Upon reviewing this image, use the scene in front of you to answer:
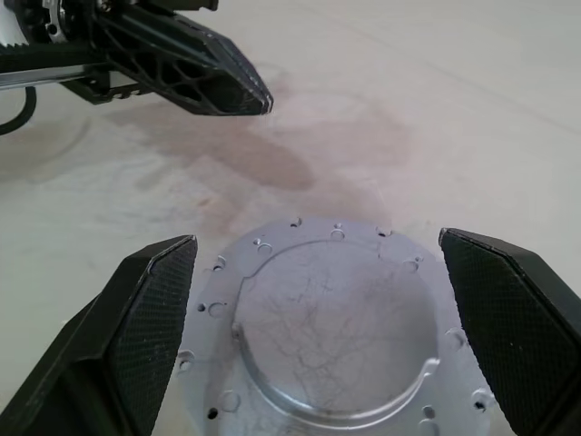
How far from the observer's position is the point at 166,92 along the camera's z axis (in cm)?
15.1

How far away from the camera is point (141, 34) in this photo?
139mm

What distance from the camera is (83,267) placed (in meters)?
0.176

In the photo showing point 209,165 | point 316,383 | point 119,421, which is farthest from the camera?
point 209,165

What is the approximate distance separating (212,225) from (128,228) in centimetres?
4.6

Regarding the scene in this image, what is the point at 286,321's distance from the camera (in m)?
0.108

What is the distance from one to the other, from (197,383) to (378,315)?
2.22 inches

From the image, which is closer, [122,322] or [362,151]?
[122,322]

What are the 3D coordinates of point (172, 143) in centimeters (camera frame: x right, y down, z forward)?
(-7.9, -5.2, 24.9)

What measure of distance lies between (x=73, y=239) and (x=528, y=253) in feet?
0.657

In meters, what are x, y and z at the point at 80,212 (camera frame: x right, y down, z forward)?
(-0.118, -0.003, 0.204)

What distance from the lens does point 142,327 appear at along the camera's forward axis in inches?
2.62

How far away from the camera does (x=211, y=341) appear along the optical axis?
0.110 m

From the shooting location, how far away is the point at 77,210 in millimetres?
205

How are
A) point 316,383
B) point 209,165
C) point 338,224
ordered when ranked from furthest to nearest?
point 209,165 > point 338,224 > point 316,383

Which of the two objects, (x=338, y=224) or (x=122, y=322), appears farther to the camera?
(x=338, y=224)

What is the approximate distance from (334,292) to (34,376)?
80 mm

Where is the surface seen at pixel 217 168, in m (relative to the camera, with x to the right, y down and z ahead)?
(-0.044, -0.031, 0.230)

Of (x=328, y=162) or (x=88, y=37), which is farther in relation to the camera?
(x=328, y=162)

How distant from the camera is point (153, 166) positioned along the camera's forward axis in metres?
0.232

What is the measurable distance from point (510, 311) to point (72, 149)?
0.269 metres

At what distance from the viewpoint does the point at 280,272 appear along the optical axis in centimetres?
12.0

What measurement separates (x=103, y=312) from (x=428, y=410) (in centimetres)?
8.3
